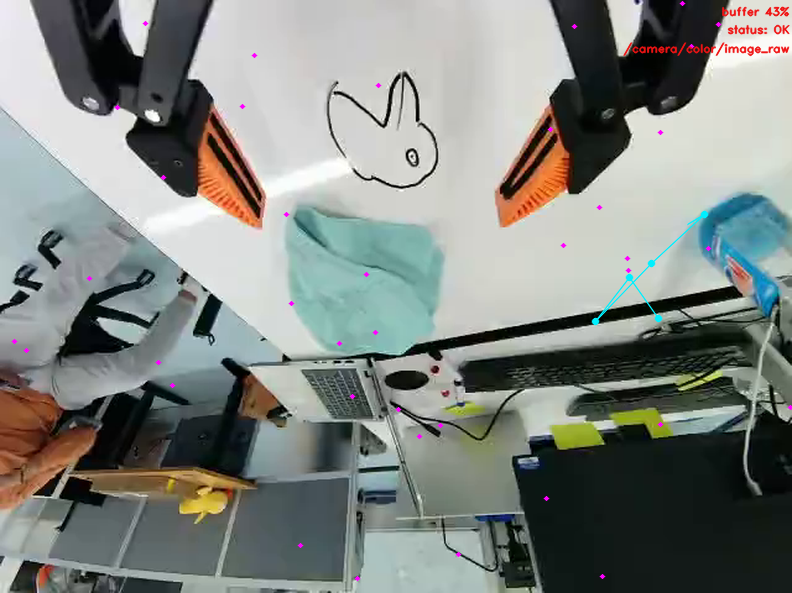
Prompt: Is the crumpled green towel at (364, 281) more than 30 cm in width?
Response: no

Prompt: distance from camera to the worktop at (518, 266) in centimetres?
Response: 37.4 cm

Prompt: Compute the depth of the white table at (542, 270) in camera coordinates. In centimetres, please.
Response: 38.0 cm

